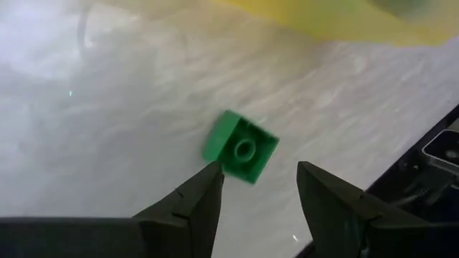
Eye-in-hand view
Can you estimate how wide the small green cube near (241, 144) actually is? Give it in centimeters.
4.3
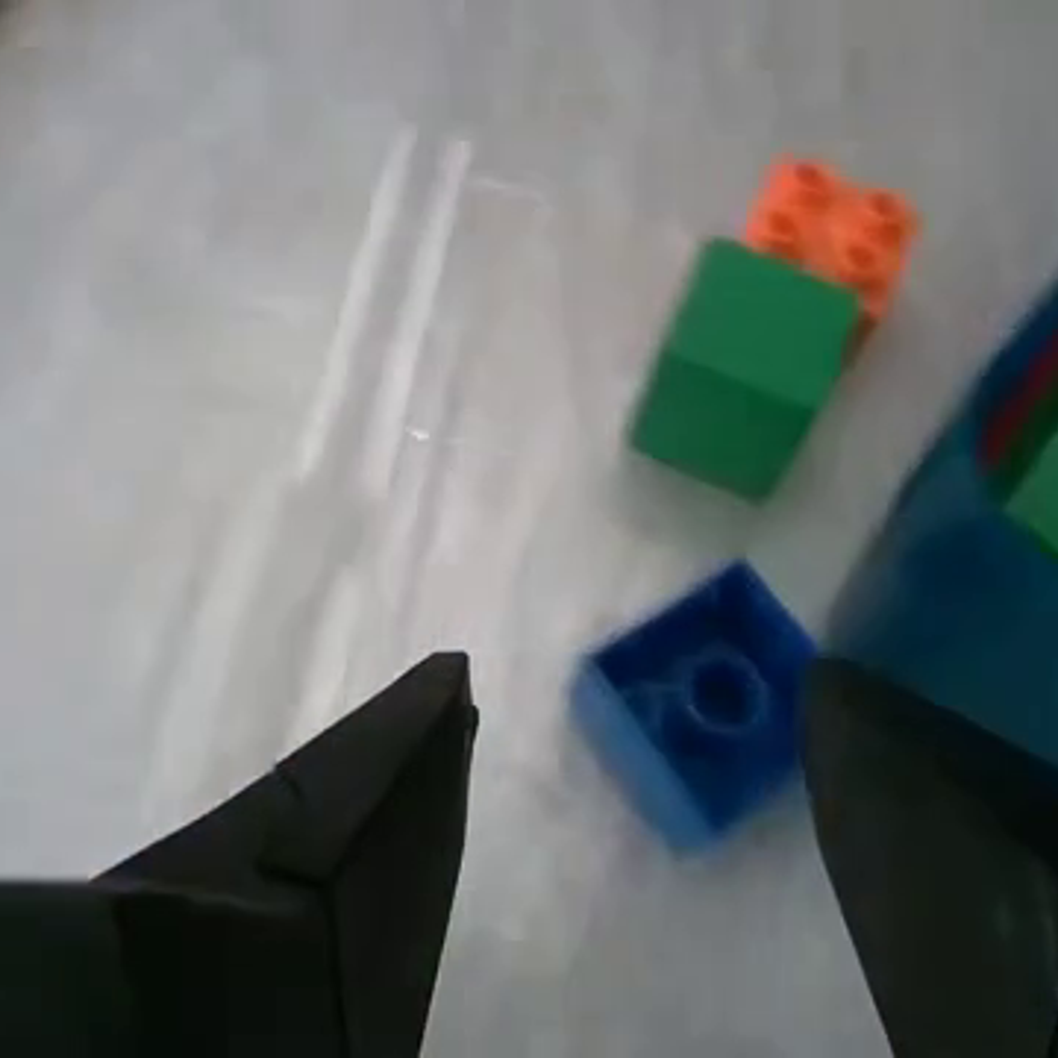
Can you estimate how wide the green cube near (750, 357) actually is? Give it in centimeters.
2.8
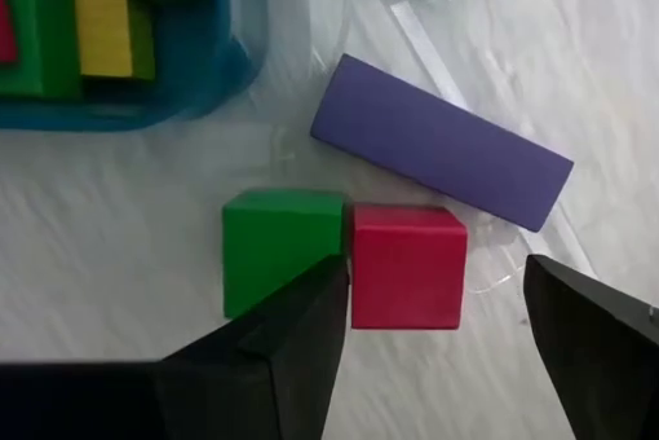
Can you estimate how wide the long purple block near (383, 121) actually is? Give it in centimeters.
2.5
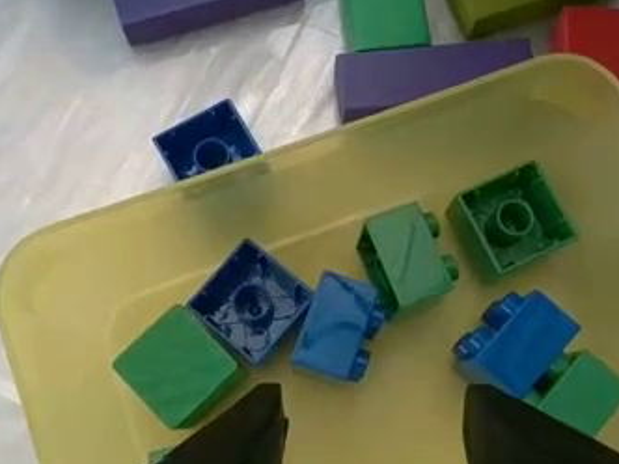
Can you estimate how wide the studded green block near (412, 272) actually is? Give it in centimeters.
2.6
